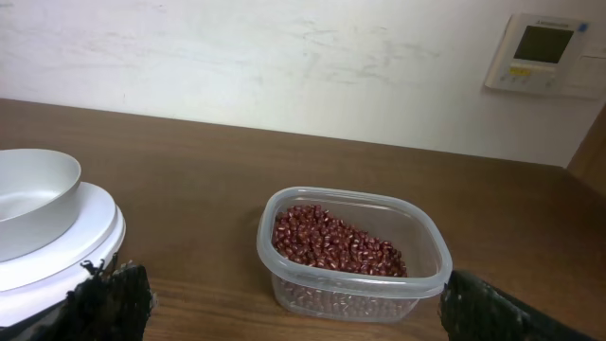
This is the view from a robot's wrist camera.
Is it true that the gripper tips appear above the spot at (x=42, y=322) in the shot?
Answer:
Yes.
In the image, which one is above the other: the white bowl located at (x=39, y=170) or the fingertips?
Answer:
The white bowl located at (x=39, y=170) appears above the fingertips in the image.
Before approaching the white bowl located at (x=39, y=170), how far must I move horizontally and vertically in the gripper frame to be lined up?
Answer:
It's 26 centimeters to the left and 6 centimeters down.
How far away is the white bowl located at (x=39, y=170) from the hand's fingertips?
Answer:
I estimate 34 centimeters.
